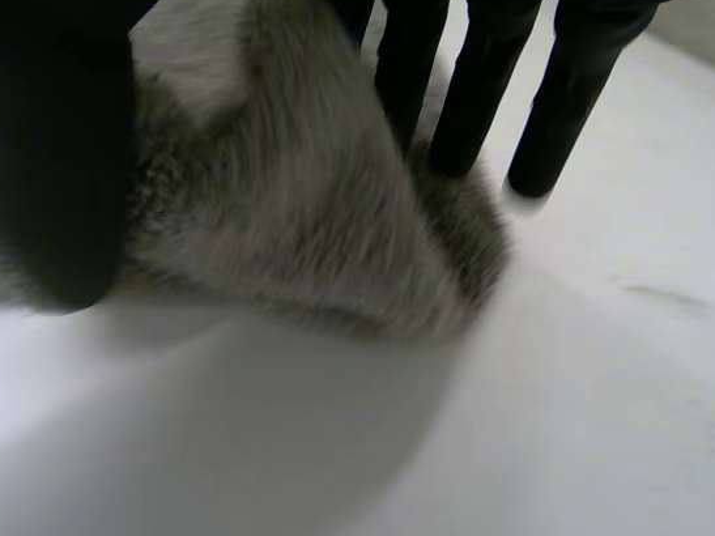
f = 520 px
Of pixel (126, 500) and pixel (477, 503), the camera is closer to pixel (126, 500).
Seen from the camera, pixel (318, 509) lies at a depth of 186 mm.
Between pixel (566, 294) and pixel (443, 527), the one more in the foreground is pixel (443, 527).
